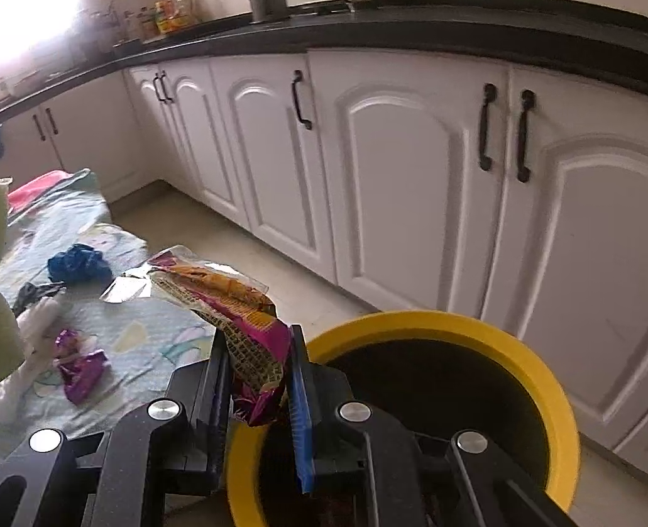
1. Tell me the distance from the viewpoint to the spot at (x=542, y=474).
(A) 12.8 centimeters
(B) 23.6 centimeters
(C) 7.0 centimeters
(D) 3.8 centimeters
B
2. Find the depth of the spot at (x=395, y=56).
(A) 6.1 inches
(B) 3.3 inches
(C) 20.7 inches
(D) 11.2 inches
C
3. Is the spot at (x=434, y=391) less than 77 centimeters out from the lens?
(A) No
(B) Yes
B
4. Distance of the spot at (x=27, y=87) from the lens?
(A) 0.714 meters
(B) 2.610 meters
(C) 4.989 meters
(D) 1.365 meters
D
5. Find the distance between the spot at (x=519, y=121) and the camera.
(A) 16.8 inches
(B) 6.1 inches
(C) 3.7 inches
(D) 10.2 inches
A
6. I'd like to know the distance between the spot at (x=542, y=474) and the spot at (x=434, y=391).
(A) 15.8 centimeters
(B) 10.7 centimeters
A
